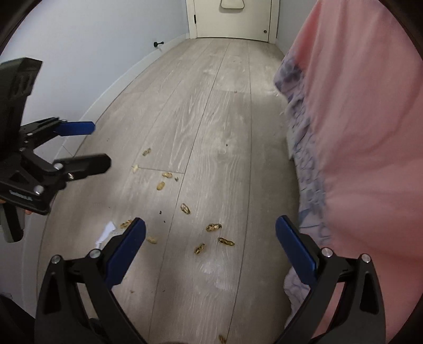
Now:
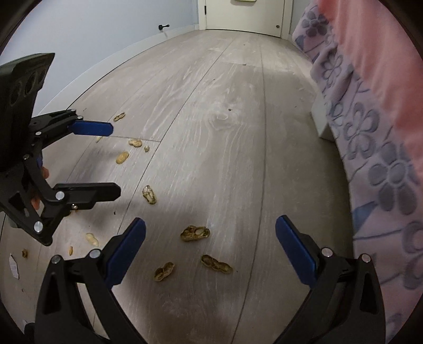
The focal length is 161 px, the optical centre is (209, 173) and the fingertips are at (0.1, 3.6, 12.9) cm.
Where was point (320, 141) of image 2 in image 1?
[290, 163]
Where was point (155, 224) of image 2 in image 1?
[191, 226]
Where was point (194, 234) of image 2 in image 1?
[213, 227]
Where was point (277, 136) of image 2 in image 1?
[258, 163]
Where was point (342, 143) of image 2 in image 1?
[298, 170]
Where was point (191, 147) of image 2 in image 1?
[205, 176]
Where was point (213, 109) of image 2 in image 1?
[215, 145]
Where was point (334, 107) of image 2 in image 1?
[296, 144]
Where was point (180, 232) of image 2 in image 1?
[206, 228]
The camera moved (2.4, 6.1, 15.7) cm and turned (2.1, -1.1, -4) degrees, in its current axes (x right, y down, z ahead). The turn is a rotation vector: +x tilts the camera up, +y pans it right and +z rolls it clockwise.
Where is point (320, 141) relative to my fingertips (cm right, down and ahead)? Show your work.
Match in image 1: (290, 163)
Lens distortion: too large to triangulate
Depth by eye: about 24.4 cm
Right of the camera: about 21.0 cm
Down from the camera: about -6.0 cm
From the fingertips = (right, down, depth) - fingertips = (21.0, -6.0, 24.4) - (0.1, 3.6, 12.9) = (20.9, -9.6, 11.5) cm
Between the fingers? no
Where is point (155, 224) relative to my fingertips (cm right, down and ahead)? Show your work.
Match in image 1: (191, 226)
Lens distortion: too large to triangulate
Depth by eye: about 17.6 cm
Right of the camera: about -6.4 cm
Down from the camera: about 6.1 cm
From the fingertips = (right, down, depth) - fingertips = (-6.4, 6.1, 17.6) - (0.1, 3.6, 12.9) = (-6.5, 2.5, 4.7) cm
Between the fingers? no
